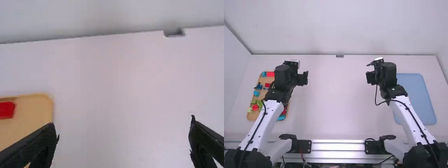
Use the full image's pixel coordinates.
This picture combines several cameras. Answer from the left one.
Lining my fingers up with the red block at column 2, row 110 takes a sideways move of 25 cm to the left.
